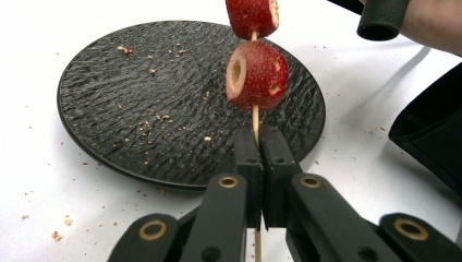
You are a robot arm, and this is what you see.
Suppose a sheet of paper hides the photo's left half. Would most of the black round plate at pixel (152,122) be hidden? yes
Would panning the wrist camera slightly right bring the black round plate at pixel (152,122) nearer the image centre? no
